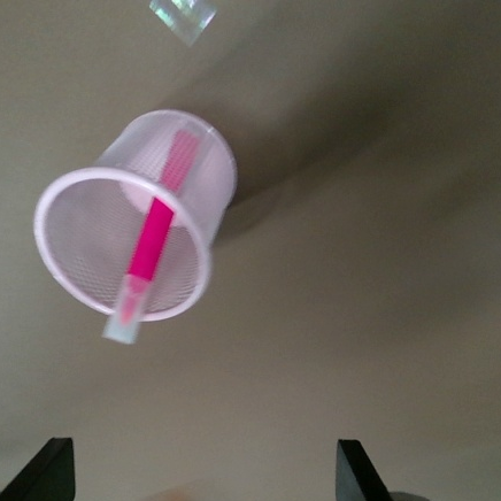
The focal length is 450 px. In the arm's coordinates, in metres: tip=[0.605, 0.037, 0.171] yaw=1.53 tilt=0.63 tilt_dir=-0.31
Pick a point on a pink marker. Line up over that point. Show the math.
Pink marker: at (149, 240)
Going straight down, the gripper lands at: (267, 208)
Offset right in the image ~ -0.055 m
Offset up in the image ~ 0.018 m, ignoring height (the point only appears below the landing spot because of the viewpoint)
Image right, in the arm's axes = (cos(yaw), sin(yaw)) = (cos(1.53), sin(1.53)) = (0.041, 0.999)
Image up, in the arm's axes = (-sin(yaw), cos(yaw)) = (-0.999, 0.041)
Move = offset right * image right + offset up * image up = -0.055 * (0.041, 0.999) + 0.018 * (-0.999, 0.041) = (-0.020, -0.054) m
Target = tip + move = (0.605, 0.037) + (-0.020, -0.054) = (0.585, -0.017) m
Length of the move = sqrt((-0.020)**2 + (-0.054)**2) = 0.058 m
Already lined up (within 0.02 m)? 0.058 >= 0.02, so no
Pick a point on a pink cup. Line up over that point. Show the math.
Pink cup: at (58, 262)
Going straight down, the gripper lands at: (267, 208)
Offset right in the image ~ -0.099 m
Offset up in the image ~ 0.013 m, ignoring height (the point only appears below the landing spot because of the viewpoint)
Image right, in the arm's axes = (cos(yaw), sin(yaw)) = (cos(1.53), sin(1.53)) = (0.041, 0.999)
Image up, in the arm's axes = (-sin(yaw), cos(yaw)) = (-0.999, 0.041)
Move = offset right * image right + offset up * image up = -0.099 * (0.041, 0.999) + 0.013 * (-0.999, 0.041) = (-0.017, -0.098) m
Target = tip + move = (0.605, 0.037) + (-0.017, -0.098) = (0.588, -0.061) m
Length of the move = sqrt((-0.017)**2 + (-0.098)**2) = 0.099 m
Already lined up (within 0.02 m)? 0.099 >= 0.02, so no
